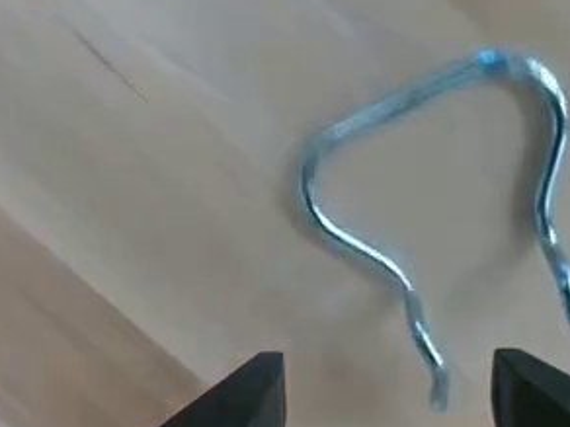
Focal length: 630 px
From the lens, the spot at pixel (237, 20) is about 11 cm away.
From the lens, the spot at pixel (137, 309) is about 13 cm away.
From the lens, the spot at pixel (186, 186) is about 12 cm away.
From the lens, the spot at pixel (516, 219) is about 11 cm away.
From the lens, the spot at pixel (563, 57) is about 10 cm away.
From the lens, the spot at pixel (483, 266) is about 11 cm away.
